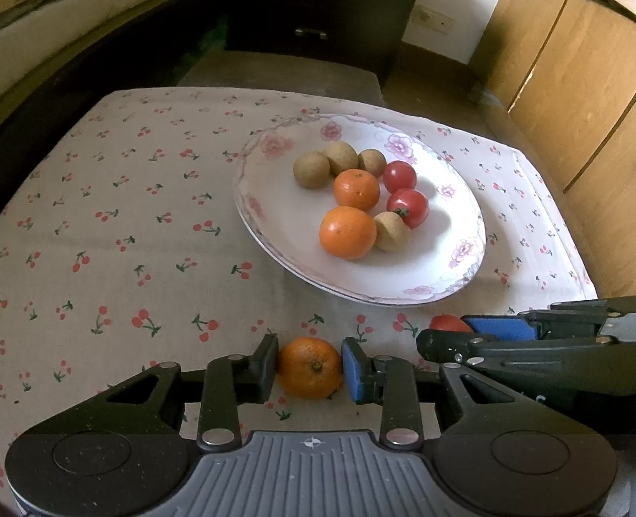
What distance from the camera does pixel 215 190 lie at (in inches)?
8.76

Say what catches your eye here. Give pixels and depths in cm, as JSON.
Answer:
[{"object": "mandarin", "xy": [309, 368], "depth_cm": 13.4}, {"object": "worktop", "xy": [104, 223], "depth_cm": 18.4}]

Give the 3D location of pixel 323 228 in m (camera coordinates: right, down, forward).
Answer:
(0.003, -0.018, 0.187)

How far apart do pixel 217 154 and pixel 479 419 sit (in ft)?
0.85

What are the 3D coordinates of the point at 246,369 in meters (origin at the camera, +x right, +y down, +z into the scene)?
(-0.025, 0.039, 0.104)

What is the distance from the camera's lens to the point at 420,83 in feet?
3.51

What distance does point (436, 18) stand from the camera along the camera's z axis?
37.58 inches

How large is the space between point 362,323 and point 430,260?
7.2cm

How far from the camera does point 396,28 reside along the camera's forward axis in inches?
28.87

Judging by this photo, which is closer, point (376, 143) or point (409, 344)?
point (409, 344)

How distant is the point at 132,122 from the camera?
256 millimetres

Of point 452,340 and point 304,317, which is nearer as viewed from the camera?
point 452,340

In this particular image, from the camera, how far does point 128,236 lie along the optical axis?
7.27 inches

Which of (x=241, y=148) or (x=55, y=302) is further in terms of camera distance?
(x=241, y=148)

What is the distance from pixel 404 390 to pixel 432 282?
0.12m

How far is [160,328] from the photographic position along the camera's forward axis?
0.519 feet

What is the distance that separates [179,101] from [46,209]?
0.18 m

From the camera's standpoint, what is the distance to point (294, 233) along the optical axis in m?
0.20
